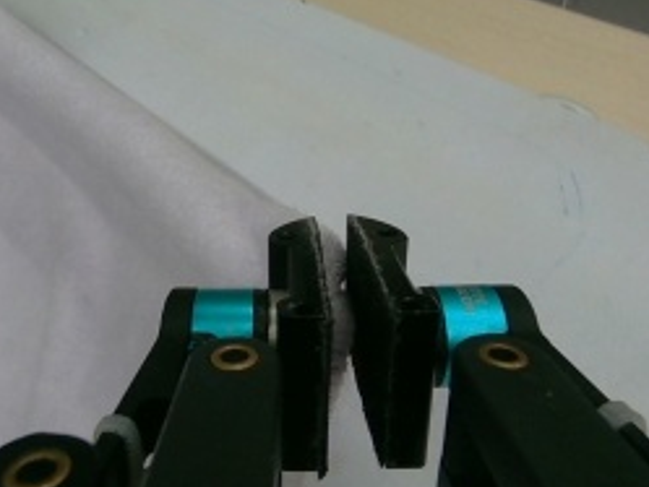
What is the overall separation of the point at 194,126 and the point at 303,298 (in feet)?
0.737

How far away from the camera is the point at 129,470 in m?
0.061

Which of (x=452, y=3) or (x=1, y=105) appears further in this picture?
(x=452, y=3)

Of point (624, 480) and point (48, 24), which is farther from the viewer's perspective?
point (48, 24)

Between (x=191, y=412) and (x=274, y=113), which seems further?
(x=274, y=113)

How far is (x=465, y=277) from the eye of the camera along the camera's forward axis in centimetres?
21.3

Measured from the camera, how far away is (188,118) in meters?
0.291

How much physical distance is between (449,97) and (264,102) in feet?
0.295

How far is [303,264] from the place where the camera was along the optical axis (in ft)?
0.305

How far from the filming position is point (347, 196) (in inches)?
9.58

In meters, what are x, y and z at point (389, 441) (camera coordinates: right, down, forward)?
(0.009, 0.029, 0.084)

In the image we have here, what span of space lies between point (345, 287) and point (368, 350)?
0.069 ft

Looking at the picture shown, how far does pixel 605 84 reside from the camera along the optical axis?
0.276 meters

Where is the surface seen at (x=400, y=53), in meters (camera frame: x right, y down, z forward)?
(0.037, -0.095, 0.287)

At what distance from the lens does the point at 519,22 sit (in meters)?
0.311

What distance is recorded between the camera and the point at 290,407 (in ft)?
0.257

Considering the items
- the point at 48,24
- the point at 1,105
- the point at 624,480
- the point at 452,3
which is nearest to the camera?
the point at 624,480

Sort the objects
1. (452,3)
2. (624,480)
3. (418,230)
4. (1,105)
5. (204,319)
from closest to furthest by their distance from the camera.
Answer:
(624,480), (204,319), (418,230), (1,105), (452,3)

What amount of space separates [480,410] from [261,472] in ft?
0.089

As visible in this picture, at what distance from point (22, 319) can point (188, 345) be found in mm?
198

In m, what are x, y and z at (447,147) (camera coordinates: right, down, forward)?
(0.052, -0.041, 0.248)

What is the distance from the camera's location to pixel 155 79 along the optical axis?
31.5 cm

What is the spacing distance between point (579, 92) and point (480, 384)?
0.813ft
